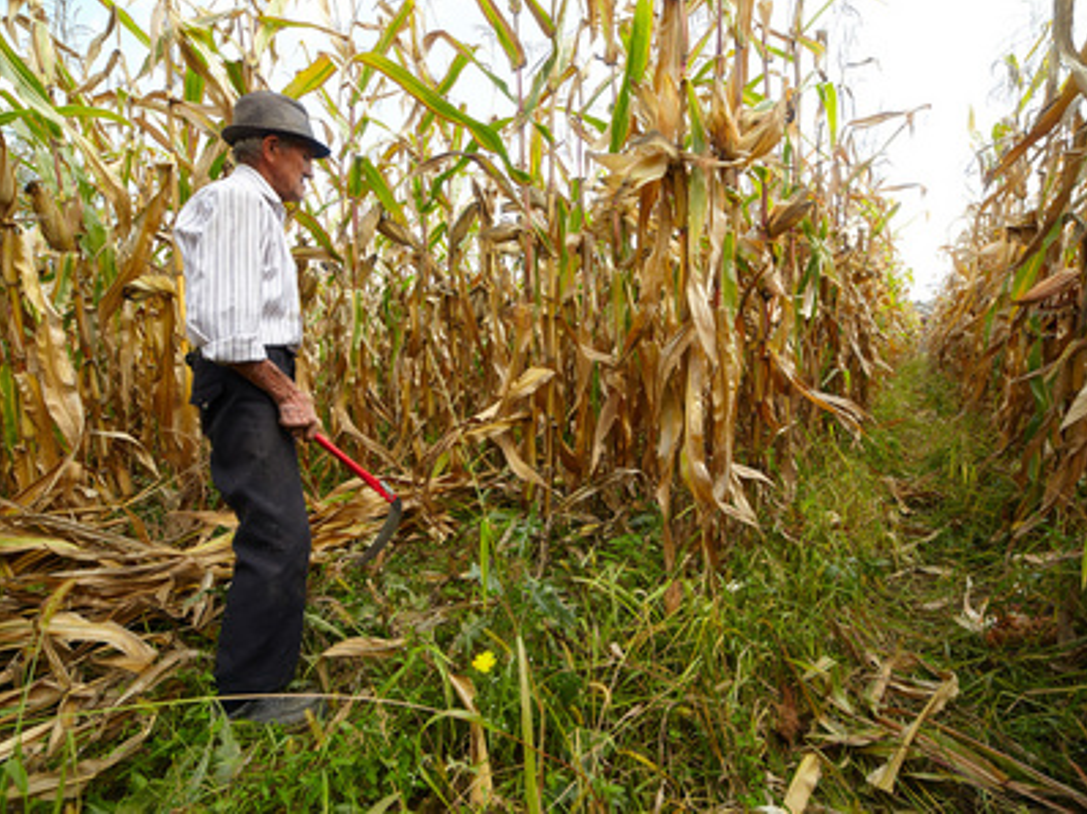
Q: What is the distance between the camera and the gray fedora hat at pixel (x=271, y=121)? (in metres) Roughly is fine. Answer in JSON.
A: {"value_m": 2.0}
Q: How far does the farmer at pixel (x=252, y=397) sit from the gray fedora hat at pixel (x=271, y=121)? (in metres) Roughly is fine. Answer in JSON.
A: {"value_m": 0.8}
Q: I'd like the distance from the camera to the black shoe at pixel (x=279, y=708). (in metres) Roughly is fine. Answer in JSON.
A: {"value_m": 1.9}
